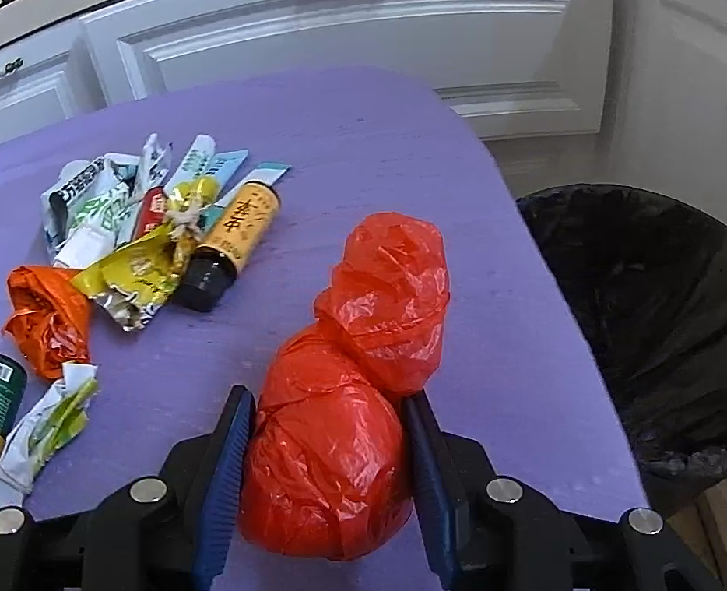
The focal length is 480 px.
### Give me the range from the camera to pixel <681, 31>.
47.2cm

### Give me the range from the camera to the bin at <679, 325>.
34.8cm

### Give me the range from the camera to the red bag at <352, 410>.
10.0cm

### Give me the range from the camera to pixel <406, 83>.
39.0cm

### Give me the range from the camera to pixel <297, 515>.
9.1cm

